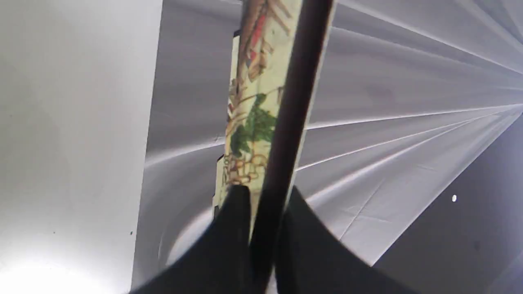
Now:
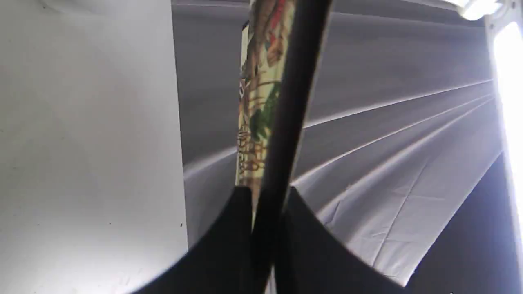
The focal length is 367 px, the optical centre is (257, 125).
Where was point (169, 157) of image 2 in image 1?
[132, 153]
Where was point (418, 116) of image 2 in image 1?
[381, 137]
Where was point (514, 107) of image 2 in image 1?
out of view
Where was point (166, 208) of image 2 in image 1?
[120, 213]
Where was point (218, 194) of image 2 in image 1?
[166, 195]
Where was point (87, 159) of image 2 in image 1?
[33, 149]
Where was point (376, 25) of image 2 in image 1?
[356, 41]
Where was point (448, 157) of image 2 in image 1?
[402, 180]
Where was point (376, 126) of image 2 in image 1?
[339, 142]
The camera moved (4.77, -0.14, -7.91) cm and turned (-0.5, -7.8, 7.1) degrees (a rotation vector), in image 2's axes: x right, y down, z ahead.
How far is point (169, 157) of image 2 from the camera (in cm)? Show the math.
In image 1: (132, 153)
Lens distortion: small
Without the rotation = (132, 153) rotated by (0.5, 7.8, -7.1) degrees = (190, 161)
Disparity in x = 190 - 169 = 21 px
Pixels from centre = 190 - 257 = -67 px
Depth = (focal length * move right - pixels from centre * move ahead) / disparity = (367 * 4.77 - (-67) * (-7.91)) / 21 = (1750.59 - 529.97) / 21 = 1220.62 / 21 = 58.1 cm
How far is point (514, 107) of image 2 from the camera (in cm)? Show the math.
In image 1: out of view, so can't triangulate
Estimated depth: about 21.5 cm
